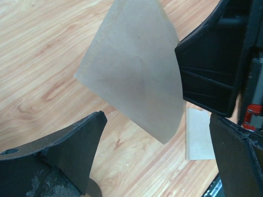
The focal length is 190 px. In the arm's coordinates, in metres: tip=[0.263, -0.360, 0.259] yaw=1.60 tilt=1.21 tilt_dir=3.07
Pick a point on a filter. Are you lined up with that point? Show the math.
Filter: pixel (136, 62)
Going straight down, the gripper lands at: (149, 119)
Error right in the picture ≈ -0.019 m
Error up in the picture ≈ 0.039 m
Picture right, in the arm's axes = (cos(yaw), sin(yaw)) = (cos(1.60), sin(1.60)) = (-0.029, 1.000)
Picture up, in the arm's axes = (-sin(yaw), cos(yaw)) = (-1.000, -0.029)
Move = error right * picture right + error up * picture up = -0.019 * (-0.029, 1.000) + 0.039 * (-1.000, -0.029) = (-0.038, -0.020) m
Goal = tip + move = (0.263, -0.360) + (-0.038, -0.020) = (0.225, -0.380) m
Length of the move = sqrt((-0.038)^2 + (-0.020)^2) = 0.043 m
Lined up (within 0.02 m)? 0.043 >= 0.02, so no
